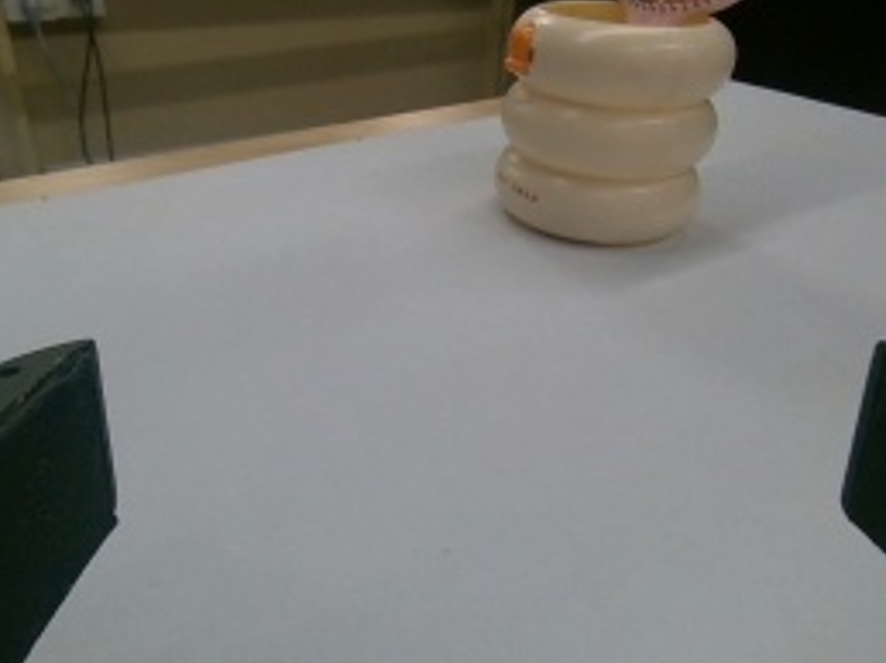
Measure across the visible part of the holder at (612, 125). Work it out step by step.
Physical size ≈ 9.8 cm
Opposite edges: (503, 103), (713, 134)
Apparent size = sqrt((713 - 503)^2 + (134 - 103)^2) = 212 px
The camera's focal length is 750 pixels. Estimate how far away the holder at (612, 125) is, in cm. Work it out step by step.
Distance from the camera = focal length * physical size / apparent size = 750 * 9.8 / 212 = 34.7 cm
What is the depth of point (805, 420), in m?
0.25
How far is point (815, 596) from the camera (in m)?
0.18
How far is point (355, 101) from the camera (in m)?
1.74
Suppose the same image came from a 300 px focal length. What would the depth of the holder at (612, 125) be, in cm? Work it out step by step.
Distance from the camera = focal length * physical size / apparent size = 300 * 9.8 / 212 = 13.9 cm
